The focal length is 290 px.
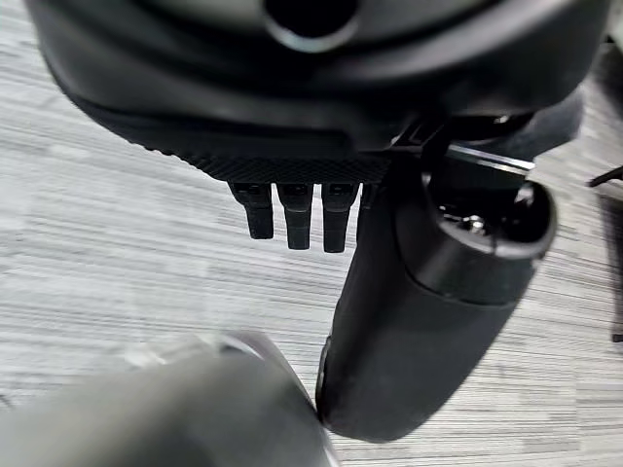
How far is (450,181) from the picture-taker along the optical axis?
2.23 inches

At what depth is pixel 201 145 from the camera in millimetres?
61

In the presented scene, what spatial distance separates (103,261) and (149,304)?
0.110 m

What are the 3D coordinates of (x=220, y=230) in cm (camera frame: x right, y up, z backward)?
(-21.2, 2.9, -59.4)

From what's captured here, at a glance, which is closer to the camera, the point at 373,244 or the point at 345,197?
the point at 373,244

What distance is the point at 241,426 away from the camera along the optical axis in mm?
109

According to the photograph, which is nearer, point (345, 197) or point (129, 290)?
point (345, 197)

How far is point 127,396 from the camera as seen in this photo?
0.520ft

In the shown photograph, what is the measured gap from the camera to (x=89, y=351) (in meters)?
0.491

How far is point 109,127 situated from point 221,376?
116 millimetres

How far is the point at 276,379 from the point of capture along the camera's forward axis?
0.463 ft

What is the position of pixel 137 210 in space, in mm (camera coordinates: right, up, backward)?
(-355, 64, -557)

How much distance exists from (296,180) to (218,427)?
0.307 feet

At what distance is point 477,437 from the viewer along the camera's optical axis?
2.302 ft

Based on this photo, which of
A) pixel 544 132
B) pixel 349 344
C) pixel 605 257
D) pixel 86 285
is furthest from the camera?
pixel 605 257

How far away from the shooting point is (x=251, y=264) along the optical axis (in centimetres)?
59.8

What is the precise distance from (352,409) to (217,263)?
1.773 feet

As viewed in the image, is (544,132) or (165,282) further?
(165,282)

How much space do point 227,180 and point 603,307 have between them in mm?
1277

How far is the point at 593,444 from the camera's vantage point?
81.2 cm

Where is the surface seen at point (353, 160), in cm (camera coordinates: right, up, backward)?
(0.6, 1.8, -6.3)

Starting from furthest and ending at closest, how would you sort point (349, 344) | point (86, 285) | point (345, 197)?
point (86, 285) > point (345, 197) > point (349, 344)

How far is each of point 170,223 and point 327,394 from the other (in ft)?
1.875
